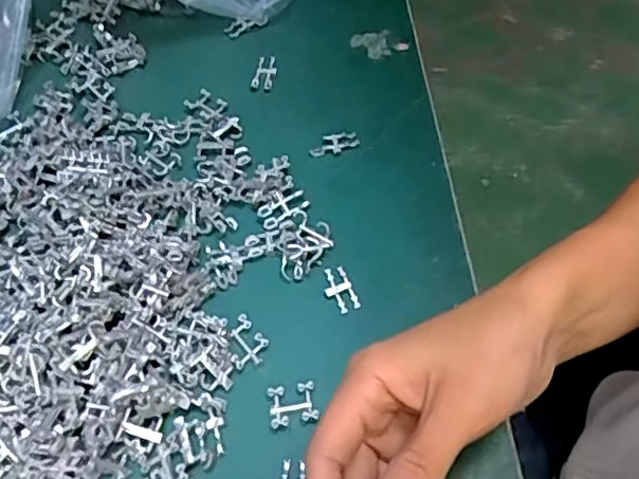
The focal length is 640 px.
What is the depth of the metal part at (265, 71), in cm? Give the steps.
Opposite edges: (271, 55), (259, 90)
True size ≈ 2.8 cm
Size in the image = √((271 − 259)² + (90 − 55)²) = 37 px
Distance from the camera = focal length × true size ÷ size in the image = 640 × 2.8 ÷ 37 = 48.4 cm
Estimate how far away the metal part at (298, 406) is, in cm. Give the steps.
Opposite edges: (269, 420), (319, 411)
True size ≈ 2.7 cm
Size in the image = √((319 − 269)² + (420 − 411)²) = 51 px
Distance from the camera = focal length × true size ÷ size in the image = 640 × 2.7 ÷ 51 = 33.9 cm
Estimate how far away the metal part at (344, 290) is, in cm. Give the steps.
Opposite edges: (326, 268), (347, 314)
True size ≈ 3.0 cm
Size in the image = √((347 − 326)² + (314 − 268)²) = 51 px
Distance from the camera = focal length × true size ÷ size in the image = 640 × 3.0 ÷ 51 = 37.6 cm
